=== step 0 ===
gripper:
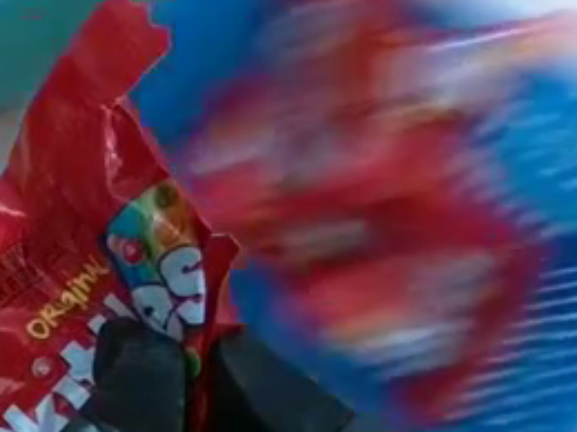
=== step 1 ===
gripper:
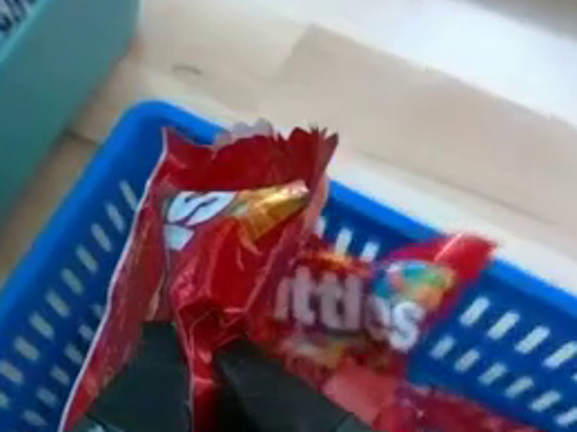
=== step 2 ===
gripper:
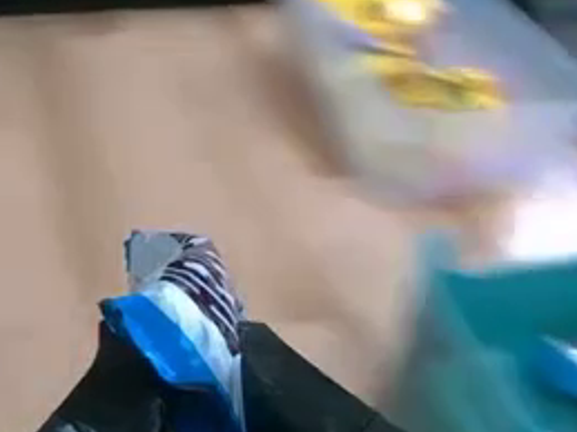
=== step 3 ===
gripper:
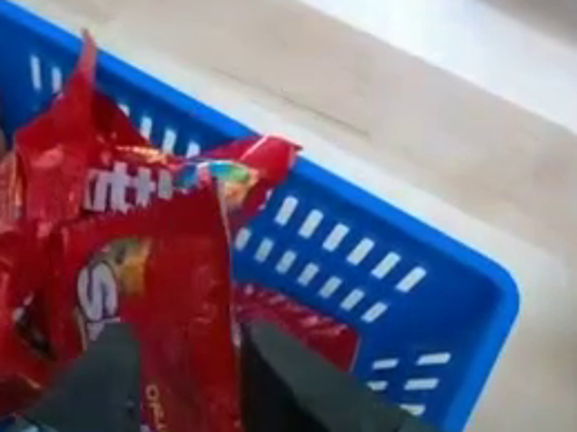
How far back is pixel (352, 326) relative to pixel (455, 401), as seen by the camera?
5.4 cm

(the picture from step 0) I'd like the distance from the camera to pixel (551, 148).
24.5 cm

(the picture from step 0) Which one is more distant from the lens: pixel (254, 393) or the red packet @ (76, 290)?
the red packet @ (76, 290)

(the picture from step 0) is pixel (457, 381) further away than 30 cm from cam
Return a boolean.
false

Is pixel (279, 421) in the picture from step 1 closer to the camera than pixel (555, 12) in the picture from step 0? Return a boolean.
true

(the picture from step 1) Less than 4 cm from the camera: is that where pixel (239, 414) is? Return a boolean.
false

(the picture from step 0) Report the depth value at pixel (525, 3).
28.8 cm

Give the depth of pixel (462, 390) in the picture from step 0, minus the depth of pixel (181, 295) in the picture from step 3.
8.2 cm

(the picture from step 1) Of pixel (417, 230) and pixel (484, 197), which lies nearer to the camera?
pixel (417, 230)

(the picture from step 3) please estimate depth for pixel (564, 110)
26.0 cm

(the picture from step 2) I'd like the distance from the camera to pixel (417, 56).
47.2 cm

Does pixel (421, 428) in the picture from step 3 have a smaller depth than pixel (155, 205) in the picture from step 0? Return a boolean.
true

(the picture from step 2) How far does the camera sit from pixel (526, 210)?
44.7 cm

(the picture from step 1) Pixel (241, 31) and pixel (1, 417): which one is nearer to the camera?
pixel (1, 417)

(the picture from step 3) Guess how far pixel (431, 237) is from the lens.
17.3 cm

